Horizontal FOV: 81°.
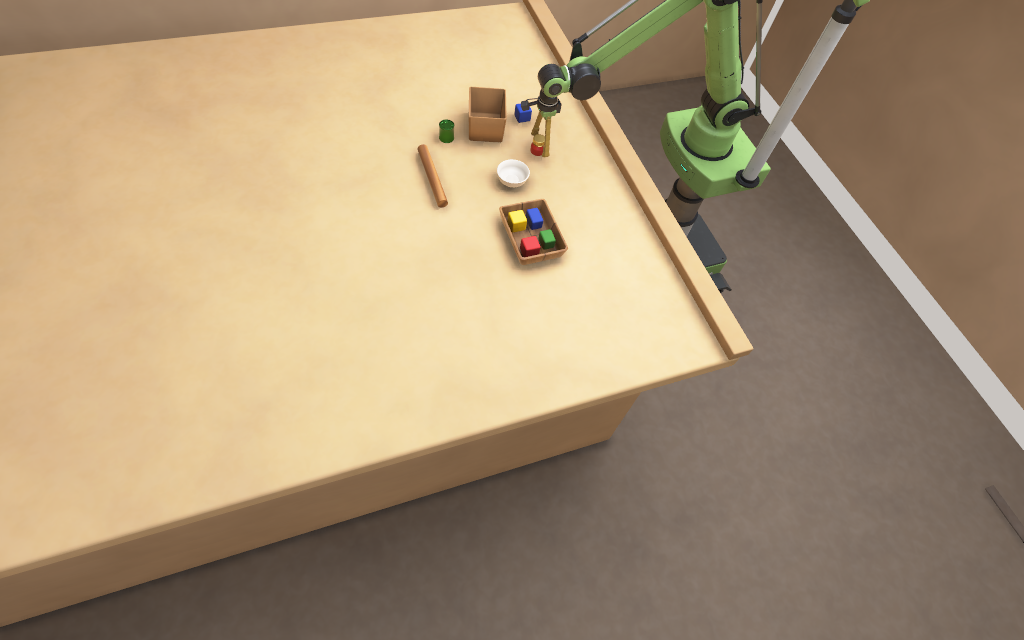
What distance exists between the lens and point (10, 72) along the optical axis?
6.811 feet

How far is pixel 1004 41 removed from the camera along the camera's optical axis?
2.60 metres

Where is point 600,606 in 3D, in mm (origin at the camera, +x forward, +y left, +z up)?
(2245, -332, -1074)

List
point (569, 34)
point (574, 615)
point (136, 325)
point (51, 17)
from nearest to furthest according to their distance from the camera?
point (136, 325) → point (574, 615) → point (51, 17) → point (569, 34)

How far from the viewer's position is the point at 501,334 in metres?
1.73

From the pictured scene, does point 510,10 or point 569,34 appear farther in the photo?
point 569,34

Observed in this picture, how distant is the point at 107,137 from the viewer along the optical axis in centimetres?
196.6

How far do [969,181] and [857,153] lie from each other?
66.4 centimetres

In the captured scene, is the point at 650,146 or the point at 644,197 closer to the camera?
the point at 644,197

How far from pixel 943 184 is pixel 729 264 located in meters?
1.09

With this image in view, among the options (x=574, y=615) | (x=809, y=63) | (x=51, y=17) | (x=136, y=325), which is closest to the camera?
(x=136, y=325)

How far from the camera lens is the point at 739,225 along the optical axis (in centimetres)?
332.8

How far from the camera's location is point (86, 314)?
1.63 metres

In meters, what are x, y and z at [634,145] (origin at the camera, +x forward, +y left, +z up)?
(3.582, -0.733, 1.044)

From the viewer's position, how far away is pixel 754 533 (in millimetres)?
2445

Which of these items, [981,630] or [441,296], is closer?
[441,296]

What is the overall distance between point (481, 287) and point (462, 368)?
0.913 ft

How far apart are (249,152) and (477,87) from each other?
2.641 ft

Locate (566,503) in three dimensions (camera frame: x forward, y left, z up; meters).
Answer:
(2.433, -0.221, -0.745)

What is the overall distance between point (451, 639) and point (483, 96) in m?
1.94

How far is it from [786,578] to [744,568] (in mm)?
169

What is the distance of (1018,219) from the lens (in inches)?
106.76

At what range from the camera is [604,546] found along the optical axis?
2360 mm
